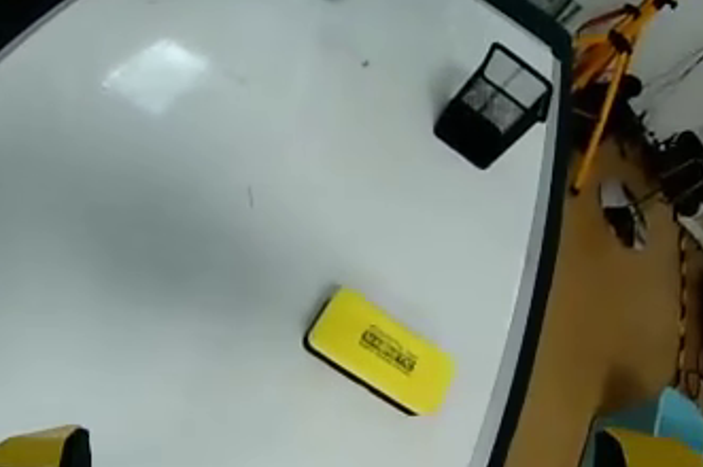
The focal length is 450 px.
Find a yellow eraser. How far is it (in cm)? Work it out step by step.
Location: (357, 338)
Opposite edges: (364, 383), (402, 325)
Size in the image = √((402 - 364)² + (383 - 325)²) = 69 px
Actual size ≈ 5.2 cm
Distance from the camera = focal length · actual size / size in the image = 450 · 5.2 / 69 = 33.9 cm
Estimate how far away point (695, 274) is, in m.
1.939
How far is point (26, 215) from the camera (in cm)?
28.5
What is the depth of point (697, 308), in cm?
183.3
